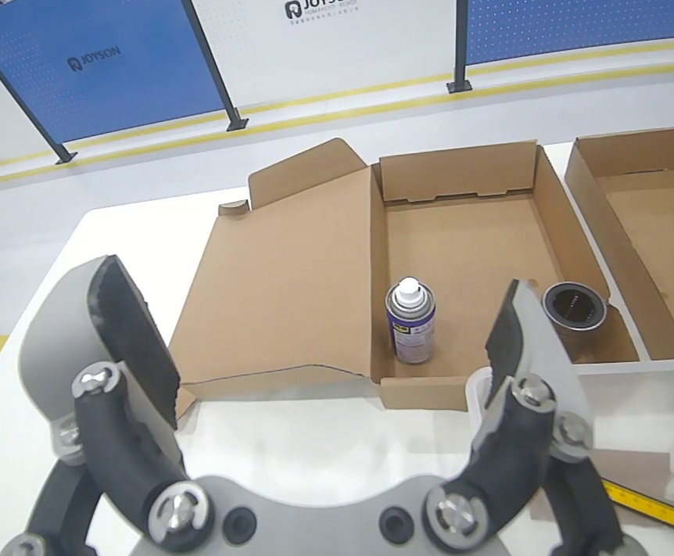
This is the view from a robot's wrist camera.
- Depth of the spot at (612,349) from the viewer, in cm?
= 33.8
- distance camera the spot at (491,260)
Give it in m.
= 0.461
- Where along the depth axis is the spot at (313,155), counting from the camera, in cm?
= 52.1
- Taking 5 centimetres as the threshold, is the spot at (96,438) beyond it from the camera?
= yes
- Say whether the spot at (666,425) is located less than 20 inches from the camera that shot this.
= yes
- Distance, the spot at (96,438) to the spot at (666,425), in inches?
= 17.0
